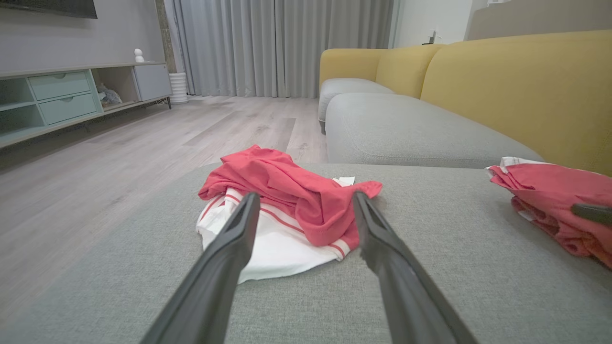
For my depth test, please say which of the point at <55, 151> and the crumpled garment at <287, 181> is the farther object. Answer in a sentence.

Out of the point at <55, 151> and the crumpled garment at <287, 181>, the one further from the camera is the point at <55, 151>.

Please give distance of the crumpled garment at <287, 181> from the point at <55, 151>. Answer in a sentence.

The straight-line distance between the crumpled garment at <287, 181> and the point at <55, 151> is 2.08 metres.

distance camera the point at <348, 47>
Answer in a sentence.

Measured from the camera, the point at <348, 47> is 3.30 metres away.

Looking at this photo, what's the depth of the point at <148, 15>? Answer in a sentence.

The z-distance from the camera to the point at <148, 15> is 2.65 metres.

